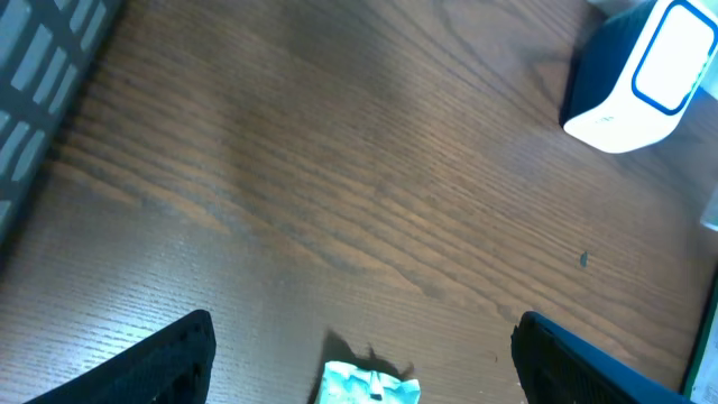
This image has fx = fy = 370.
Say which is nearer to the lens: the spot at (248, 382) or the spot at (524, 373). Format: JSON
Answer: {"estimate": "spot at (524, 373)"}
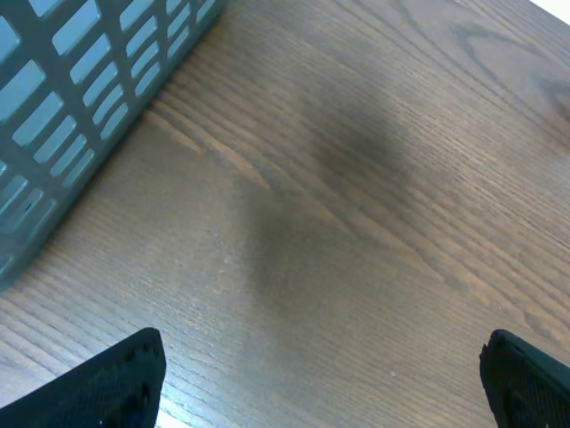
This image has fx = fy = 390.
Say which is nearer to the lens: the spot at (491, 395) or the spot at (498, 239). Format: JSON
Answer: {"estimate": "spot at (491, 395)"}
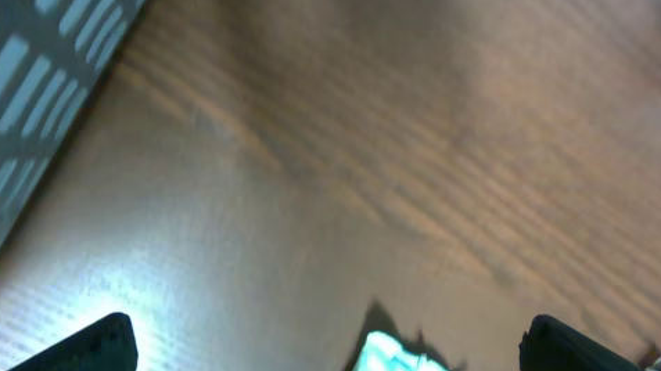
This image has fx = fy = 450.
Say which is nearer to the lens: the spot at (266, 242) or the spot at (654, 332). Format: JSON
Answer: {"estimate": "spot at (266, 242)"}
